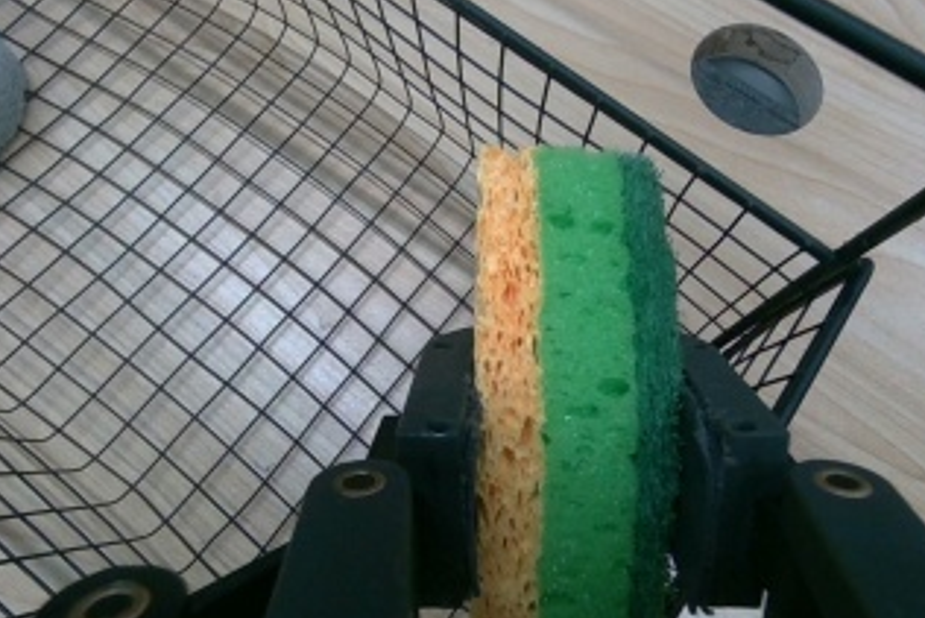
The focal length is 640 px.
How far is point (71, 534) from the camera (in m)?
0.17
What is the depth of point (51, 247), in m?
0.19
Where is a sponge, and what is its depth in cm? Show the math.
Location: (575, 326)
Edges: (483, 418), (670, 420)
Apparent size = √((670 − 483)² + (420 − 418)²) = 187 px
True size ≈ 2.4 cm
Depth = focal length × true size / apparent size = 640 × 2.4 / 187 = 8.2 cm
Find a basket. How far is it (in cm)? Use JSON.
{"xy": [177, 288], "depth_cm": 19.0}
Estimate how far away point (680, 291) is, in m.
0.19
